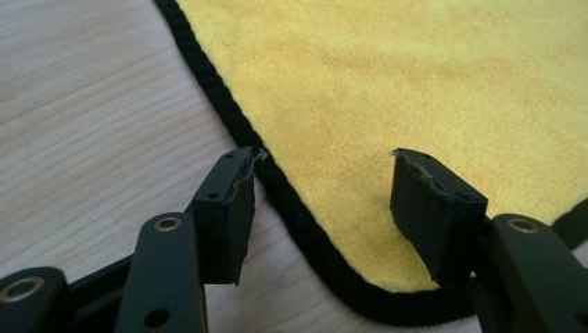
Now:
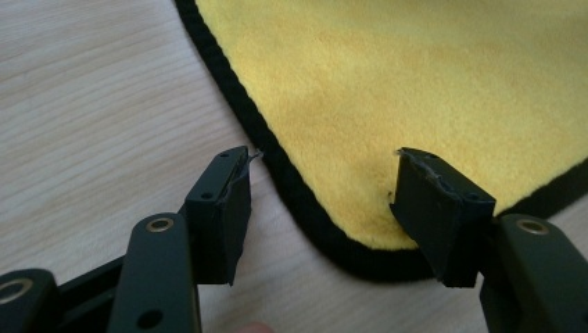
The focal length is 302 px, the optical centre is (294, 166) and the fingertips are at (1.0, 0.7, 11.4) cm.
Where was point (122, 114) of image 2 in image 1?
[124, 157]
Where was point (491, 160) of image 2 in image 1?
[509, 188]
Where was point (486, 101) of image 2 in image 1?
[499, 124]
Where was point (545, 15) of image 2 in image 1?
[555, 25]
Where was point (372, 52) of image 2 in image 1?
[378, 74]
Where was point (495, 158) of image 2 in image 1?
[513, 186]
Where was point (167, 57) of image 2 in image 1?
[166, 91]
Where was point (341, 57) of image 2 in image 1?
[347, 81]
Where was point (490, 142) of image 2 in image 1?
[506, 168]
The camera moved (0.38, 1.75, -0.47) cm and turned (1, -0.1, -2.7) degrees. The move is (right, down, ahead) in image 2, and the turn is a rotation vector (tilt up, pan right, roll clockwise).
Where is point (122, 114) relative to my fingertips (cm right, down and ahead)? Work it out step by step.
Match in image 1: (124, 157)
Lens distortion: small
Corrected for the turn = (124, 157) rotated by (-1, 0.1, 2.7) degrees = (125, 154)
Parallax in y = 154 - 114 = 40 px
Pixels from centre = 154 - 166 = -12 px
Depth = (focal length · move down - pixels from centre · move ahead) / parallax = (302 · 1.75 - (-12) · (-0.47)) / 40 = (528.5 - 5.64) / 40 = 522.86 / 40 = 13.1 cm
Right of the camera = (x - centre x) · depth / focal length = (122 - 294) · 13.1 / 302 = -7.5 cm
Down from the camera = (y - centre y) · depth / focal length = (114 - 166) · 13.1 / 302 = -2.3 cm
Offset = (right, down, depth) - fingertips = (-7.5, -2.3, 13.1) - (1.0, 0.7, 11.4) = (-8.5, -3.0, 1.7) cm
Would closing now pinch that exact spot? no
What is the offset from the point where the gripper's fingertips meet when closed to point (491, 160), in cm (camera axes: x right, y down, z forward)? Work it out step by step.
Match in image 1: (509, 188)
Lens distortion: small
Corrected for the turn = (509, 188) rotated by (-1, 0.1, 2.7) degrees = (509, 203)
Parallax in y = 203 - 160 = 43 px
Pixels from centre = 203 - 166 = 37 px
Depth = (focal length · move down - pixels from centre · move ahead) / parallax = (302 · 1.75 - 37 · (-0.47)) / 43 = (528.5 - (-17.39)) / 43 = 545.89 / 43 = 12.7 cm
Right of the camera = (x - centre x) · depth / focal length = (491 - 294) · 12.7 / 302 = 8.3 cm
Down from the camera = (y - centre y) · depth / focal length = (160 - 166) · 12.7 / 302 = -0.3 cm
Offset = (right, down, depth) - fingertips = (8.3, -0.3, 12.7) - (1.0, 0.7, 11.4) = (7.3, -1.0, 1.3) cm
Would closing now pinch that exact spot? no
